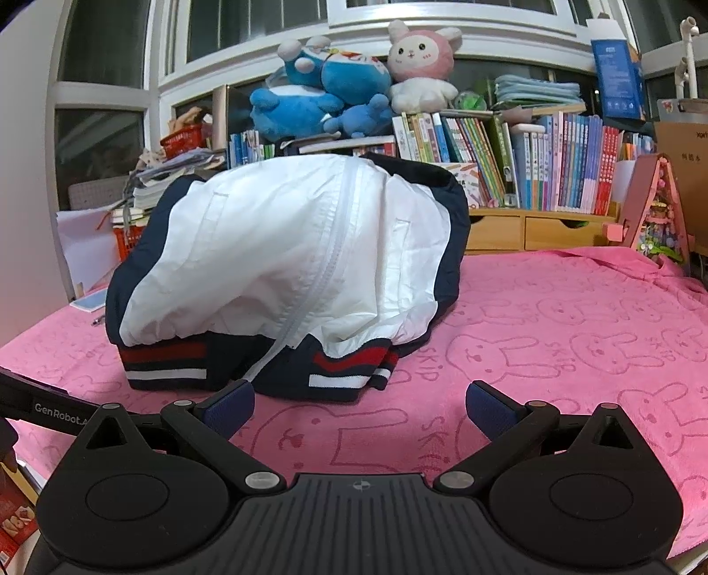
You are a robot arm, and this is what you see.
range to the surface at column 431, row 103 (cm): 58.4
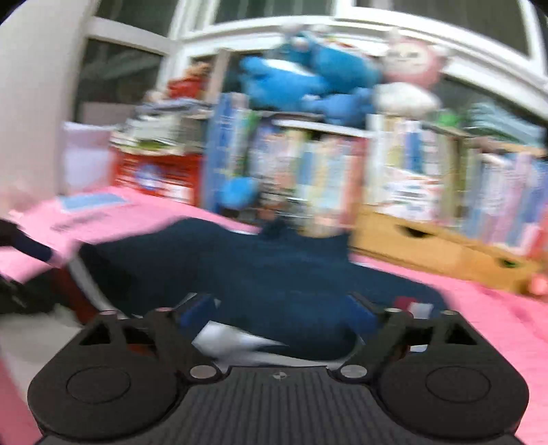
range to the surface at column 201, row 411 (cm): 4.1
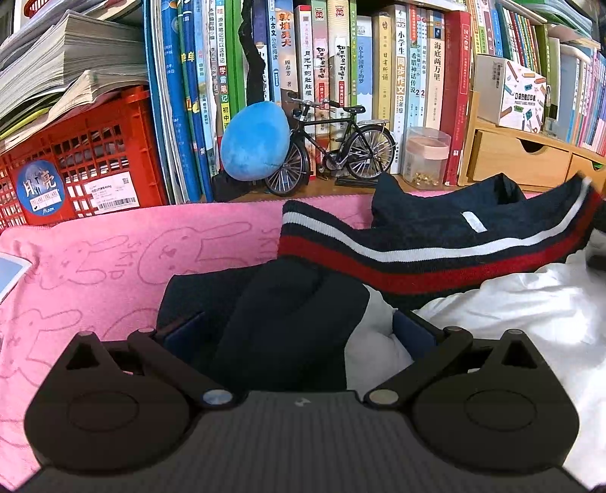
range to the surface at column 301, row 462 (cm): 4.0
